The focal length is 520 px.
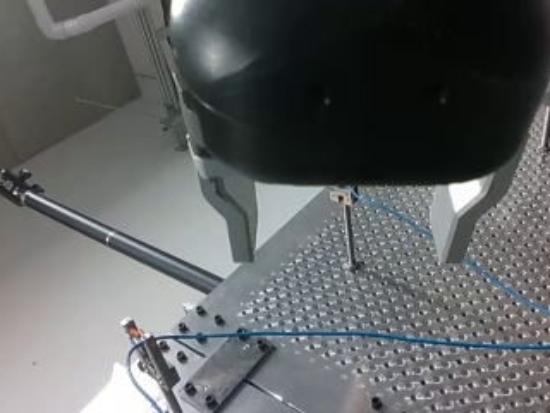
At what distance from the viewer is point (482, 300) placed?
571 millimetres

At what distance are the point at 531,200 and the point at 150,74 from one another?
2530mm

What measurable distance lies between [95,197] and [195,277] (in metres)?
1.66

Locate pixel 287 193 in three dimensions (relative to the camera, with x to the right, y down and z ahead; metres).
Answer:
(0.050, -0.050, 2.035)

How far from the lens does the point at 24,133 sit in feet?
8.46

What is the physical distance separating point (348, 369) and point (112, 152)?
7.358 ft

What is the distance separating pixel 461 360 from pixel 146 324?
1.27 m

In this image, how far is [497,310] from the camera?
55.6cm

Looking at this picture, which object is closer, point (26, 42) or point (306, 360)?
point (306, 360)

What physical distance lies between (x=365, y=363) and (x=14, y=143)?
8.045 ft

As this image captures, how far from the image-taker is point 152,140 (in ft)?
8.56

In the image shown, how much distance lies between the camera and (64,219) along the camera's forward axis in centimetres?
91.5

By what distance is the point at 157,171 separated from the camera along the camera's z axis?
234.8 cm

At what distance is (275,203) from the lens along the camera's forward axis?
1.99 metres

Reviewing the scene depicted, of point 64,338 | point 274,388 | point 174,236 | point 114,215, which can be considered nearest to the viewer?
point 274,388

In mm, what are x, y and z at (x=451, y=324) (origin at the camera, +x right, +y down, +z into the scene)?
(190, 127, 551)

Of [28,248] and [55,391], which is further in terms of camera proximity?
[28,248]

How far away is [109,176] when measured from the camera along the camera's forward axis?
2.38 meters

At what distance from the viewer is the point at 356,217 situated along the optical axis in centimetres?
73.1

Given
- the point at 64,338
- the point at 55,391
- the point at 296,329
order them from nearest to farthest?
the point at 296,329 → the point at 55,391 → the point at 64,338

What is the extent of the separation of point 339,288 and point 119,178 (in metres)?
1.91

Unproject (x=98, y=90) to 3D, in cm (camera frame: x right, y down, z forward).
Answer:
(-92.7, -61.2, 284.3)

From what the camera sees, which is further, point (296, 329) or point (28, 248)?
point (28, 248)
